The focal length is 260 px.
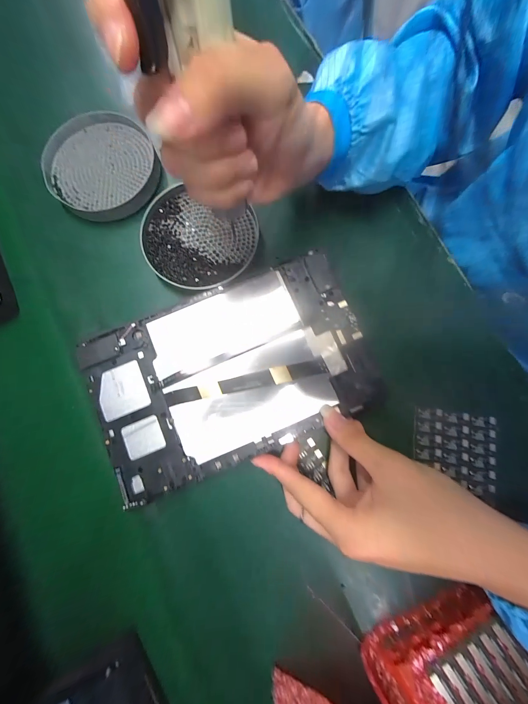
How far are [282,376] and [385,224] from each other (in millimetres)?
203

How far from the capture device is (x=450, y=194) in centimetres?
35.0

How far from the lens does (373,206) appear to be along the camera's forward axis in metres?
0.274

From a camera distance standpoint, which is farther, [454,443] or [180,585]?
[180,585]

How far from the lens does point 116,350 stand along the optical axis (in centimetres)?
23.3

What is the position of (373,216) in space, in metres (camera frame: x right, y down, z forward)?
(0.117, -0.145, 0.277)

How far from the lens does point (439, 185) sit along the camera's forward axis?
35.4 cm

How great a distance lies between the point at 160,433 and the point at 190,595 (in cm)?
20.7

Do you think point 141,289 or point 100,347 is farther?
point 141,289

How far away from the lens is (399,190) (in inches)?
10.65

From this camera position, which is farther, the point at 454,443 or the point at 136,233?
the point at 136,233

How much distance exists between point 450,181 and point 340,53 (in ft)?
0.784

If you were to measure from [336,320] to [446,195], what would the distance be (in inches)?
11.16

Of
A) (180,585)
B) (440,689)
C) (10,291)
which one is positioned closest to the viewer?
(440,689)

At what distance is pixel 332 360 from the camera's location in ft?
0.768

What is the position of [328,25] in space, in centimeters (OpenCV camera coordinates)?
(13.3, -66.6, 53.0)

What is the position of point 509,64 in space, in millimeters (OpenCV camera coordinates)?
(213, -250, 226)

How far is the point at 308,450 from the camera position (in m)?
0.246

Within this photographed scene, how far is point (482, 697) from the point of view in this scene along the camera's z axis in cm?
20.0

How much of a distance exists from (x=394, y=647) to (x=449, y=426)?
19.1 centimetres

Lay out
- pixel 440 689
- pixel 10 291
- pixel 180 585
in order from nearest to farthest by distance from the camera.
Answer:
pixel 440 689
pixel 10 291
pixel 180 585

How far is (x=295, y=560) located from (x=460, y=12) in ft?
1.839

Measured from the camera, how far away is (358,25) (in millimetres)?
550
